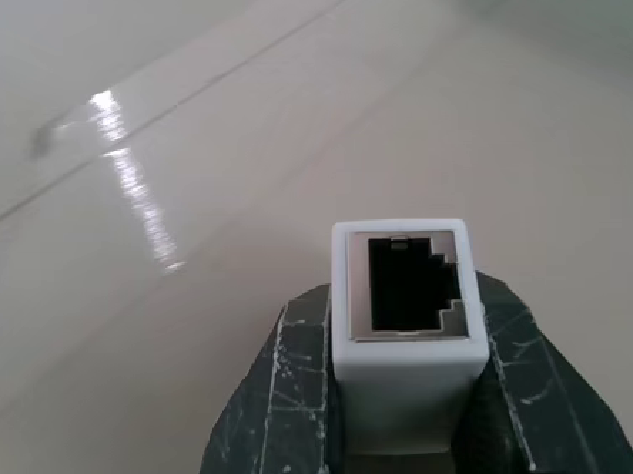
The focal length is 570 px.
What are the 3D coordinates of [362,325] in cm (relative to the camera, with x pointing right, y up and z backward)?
(0.6, -1.1, -6.9)

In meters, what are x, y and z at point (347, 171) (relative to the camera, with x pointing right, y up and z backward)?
(0.007, 0.015, -0.130)

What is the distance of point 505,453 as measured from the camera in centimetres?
5.9

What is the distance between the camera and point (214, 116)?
14.5 centimetres

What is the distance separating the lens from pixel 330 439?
0.200 feet

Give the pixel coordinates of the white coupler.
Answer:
(404, 329)

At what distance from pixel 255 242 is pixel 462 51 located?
0.086 meters

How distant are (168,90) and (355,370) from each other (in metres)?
0.109

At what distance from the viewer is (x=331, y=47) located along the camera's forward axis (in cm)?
16.1

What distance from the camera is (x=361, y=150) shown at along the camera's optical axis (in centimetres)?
13.5

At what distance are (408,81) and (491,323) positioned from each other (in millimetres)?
95

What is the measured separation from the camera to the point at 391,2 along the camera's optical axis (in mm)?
172

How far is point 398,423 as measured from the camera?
0.250ft

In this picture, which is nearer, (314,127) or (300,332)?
(300,332)

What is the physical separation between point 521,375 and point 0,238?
108 mm

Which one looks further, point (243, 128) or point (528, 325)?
point (243, 128)

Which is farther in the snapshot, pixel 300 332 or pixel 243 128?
pixel 243 128

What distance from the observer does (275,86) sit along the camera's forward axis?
152 millimetres
